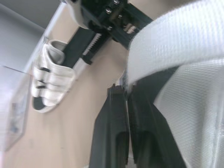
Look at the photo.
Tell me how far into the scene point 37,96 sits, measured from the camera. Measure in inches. 11.8 in
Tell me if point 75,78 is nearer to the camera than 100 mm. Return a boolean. False
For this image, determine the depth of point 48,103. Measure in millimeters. 312 mm
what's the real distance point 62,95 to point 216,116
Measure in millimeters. 291 mm
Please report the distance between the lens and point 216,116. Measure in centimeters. 8.6 cm
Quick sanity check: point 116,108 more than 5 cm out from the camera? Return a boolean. True
